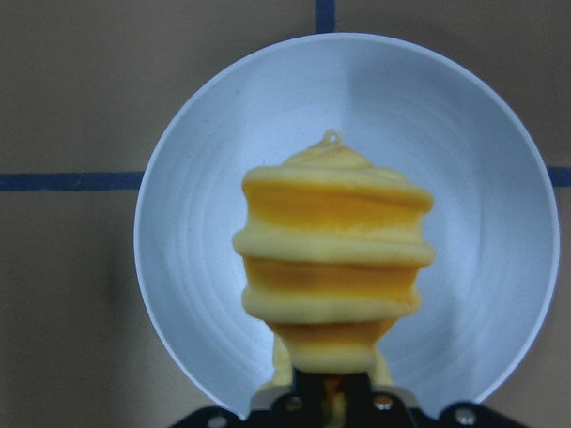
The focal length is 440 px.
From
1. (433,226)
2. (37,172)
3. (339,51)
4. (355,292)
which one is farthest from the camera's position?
(37,172)

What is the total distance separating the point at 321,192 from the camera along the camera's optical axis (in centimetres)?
11.9

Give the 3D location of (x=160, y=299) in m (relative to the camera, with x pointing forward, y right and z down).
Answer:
(0.225, -0.064, 0.044)

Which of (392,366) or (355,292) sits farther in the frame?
(392,366)

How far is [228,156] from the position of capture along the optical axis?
0.229 metres

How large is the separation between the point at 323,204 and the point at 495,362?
144 millimetres

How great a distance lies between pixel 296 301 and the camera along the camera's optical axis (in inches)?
4.71

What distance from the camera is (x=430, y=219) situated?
0.733 feet

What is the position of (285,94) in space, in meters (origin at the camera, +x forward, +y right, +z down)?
(0.216, 0.000, -0.059)

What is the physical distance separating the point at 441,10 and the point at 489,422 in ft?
0.615

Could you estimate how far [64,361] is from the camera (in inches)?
10.40

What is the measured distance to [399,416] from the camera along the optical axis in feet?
0.354

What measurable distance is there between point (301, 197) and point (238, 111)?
0.112 m

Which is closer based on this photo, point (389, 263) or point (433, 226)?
point (389, 263)

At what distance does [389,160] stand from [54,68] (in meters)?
0.188

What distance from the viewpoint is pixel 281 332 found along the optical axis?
125 mm

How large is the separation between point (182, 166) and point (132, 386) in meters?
0.137

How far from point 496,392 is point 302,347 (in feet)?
0.538

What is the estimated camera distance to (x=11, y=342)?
26.7cm

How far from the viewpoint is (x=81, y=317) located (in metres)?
0.259

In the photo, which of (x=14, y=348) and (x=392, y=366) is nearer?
(x=392, y=366)

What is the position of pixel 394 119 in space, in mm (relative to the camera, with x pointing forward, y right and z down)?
(216, 54, -47)

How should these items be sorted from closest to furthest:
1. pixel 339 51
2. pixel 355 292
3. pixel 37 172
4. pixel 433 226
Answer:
1. pixel 355 292
2. pixel 339 51
3. pixel 433 226
4. pixel 37 172
